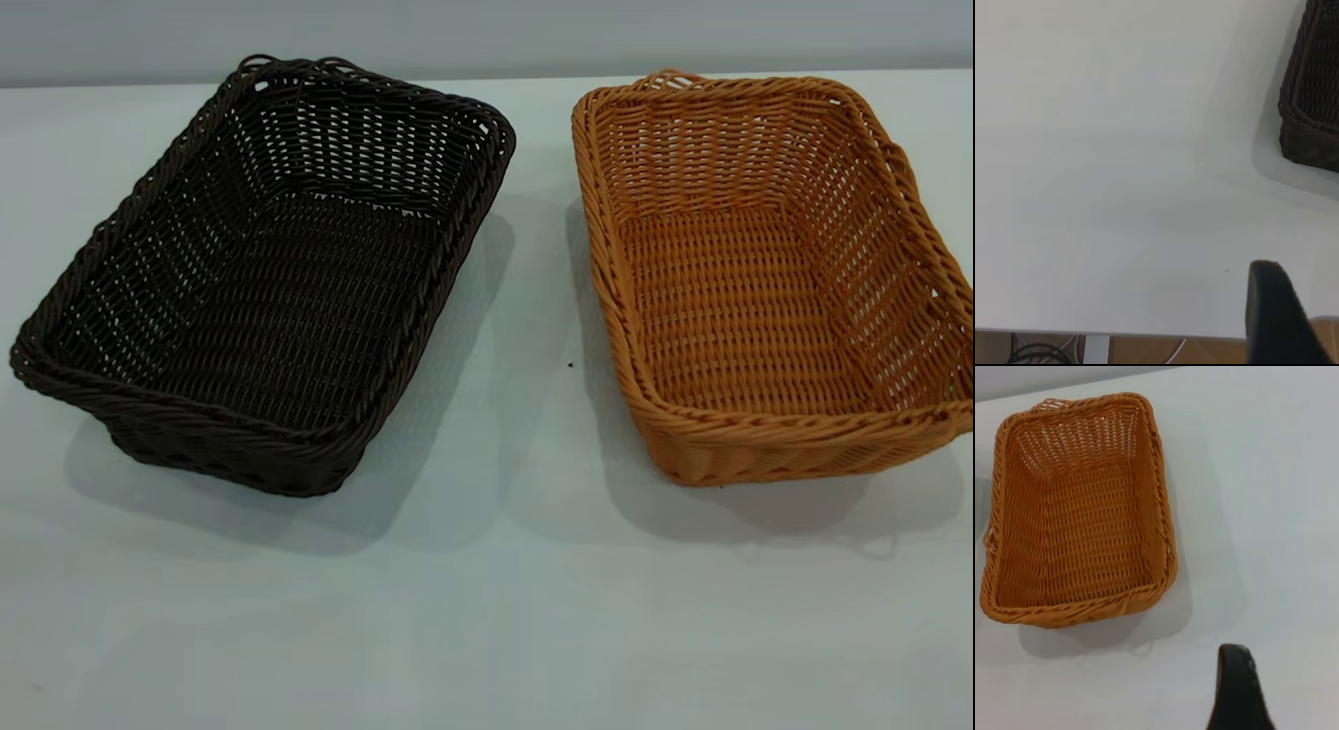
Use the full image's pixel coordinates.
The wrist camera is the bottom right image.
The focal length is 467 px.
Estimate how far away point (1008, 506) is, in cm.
52.8
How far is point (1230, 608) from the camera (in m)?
0.501
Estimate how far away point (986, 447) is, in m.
0.676
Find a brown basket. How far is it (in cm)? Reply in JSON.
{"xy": [1075, 511], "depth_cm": 58.8}
